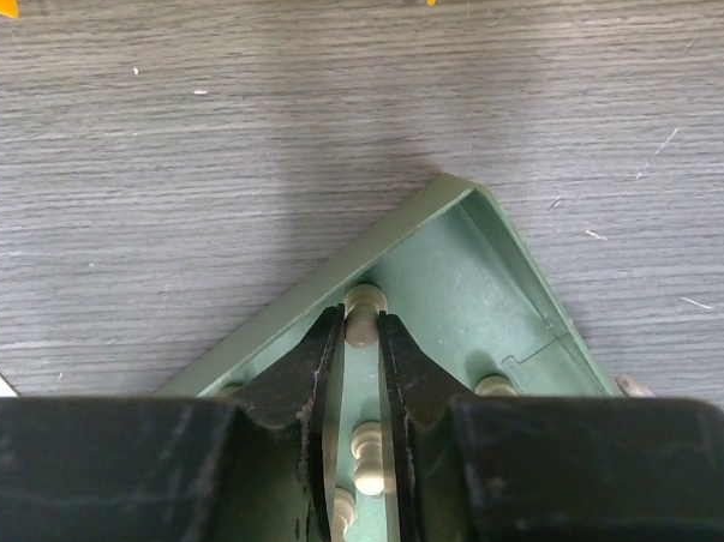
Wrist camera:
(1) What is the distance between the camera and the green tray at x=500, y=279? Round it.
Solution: 17 centimeters
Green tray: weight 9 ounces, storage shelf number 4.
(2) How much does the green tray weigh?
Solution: 9 ounces
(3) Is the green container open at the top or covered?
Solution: open at the top
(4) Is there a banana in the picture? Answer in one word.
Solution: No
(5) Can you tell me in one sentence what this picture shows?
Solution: A dark two-fingered gripper reaches into a green tray holding several small beige, rounded pieces, on a grey wood-grain surface.
